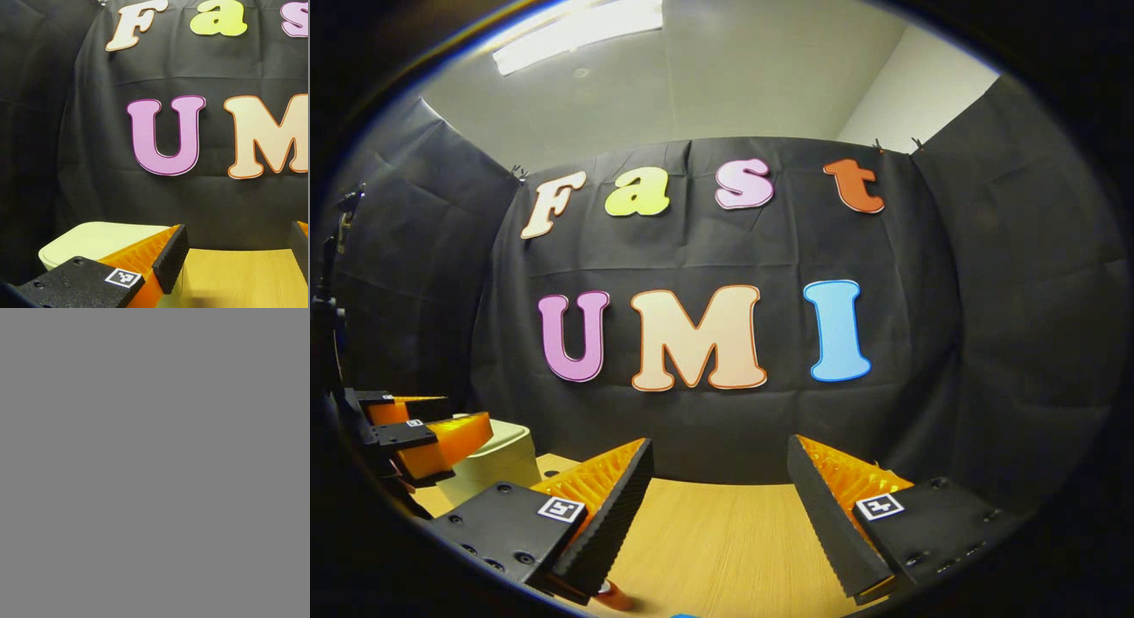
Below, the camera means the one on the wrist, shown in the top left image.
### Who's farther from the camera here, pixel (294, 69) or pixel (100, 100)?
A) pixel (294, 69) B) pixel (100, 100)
B

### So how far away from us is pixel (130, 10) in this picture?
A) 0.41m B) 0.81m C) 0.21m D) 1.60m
B

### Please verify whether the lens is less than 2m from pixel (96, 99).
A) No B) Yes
B

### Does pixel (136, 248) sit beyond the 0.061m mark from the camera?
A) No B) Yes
B

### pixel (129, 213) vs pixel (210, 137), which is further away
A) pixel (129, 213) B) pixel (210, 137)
A

